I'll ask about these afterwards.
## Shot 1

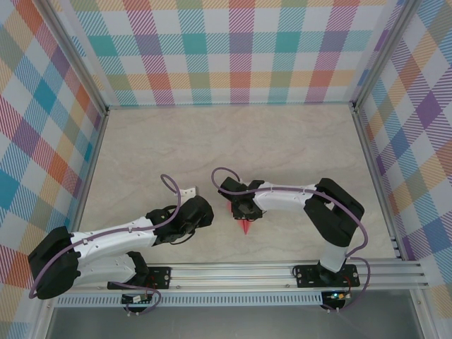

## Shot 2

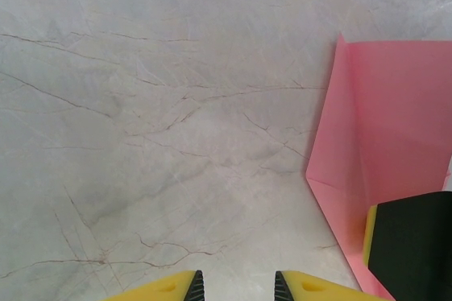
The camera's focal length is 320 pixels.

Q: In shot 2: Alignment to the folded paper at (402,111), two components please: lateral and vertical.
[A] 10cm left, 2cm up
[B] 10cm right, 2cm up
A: B
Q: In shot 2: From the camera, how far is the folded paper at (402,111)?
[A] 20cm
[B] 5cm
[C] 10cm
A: A
